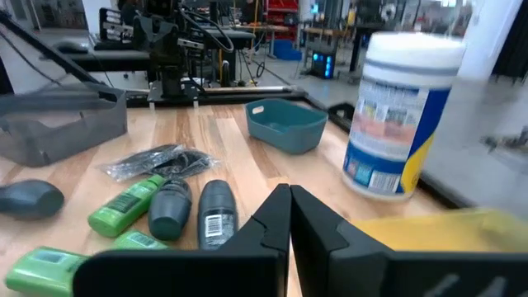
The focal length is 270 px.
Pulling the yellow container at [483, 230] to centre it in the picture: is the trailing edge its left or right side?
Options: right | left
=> right
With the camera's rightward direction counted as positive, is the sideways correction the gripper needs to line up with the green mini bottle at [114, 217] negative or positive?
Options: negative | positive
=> negative
